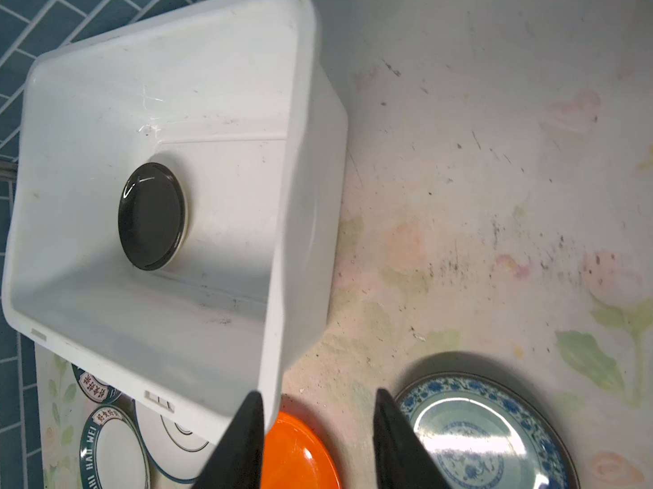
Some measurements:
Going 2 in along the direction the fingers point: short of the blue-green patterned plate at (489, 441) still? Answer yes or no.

yes

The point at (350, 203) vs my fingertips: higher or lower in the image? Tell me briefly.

The point at (350, 203) is higher in the image.

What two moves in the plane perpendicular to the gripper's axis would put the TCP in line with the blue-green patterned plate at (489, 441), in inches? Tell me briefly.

You'd move 6 in to the right and 7 in down.

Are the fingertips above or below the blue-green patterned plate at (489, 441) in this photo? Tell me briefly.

The fingertips appear above the blue-green patterned plate at (489, 441) in the photo.

